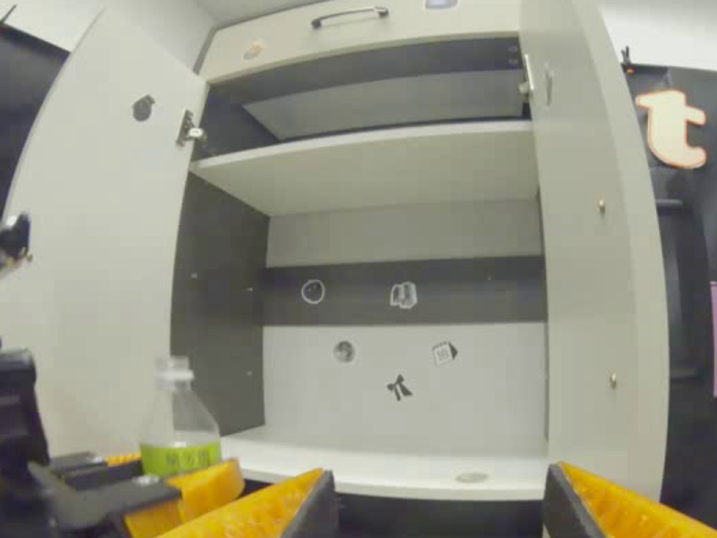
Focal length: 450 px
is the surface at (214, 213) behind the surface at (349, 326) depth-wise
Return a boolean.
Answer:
false
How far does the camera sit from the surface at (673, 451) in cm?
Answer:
about 71.3 centimetres
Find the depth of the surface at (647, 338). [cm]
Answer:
about 15.2 centimetres
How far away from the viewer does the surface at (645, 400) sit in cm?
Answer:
about 14.5 centimetres
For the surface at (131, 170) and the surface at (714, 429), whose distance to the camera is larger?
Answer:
the surface at (714, 429)
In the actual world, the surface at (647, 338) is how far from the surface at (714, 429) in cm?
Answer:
about 92.8 centimetres
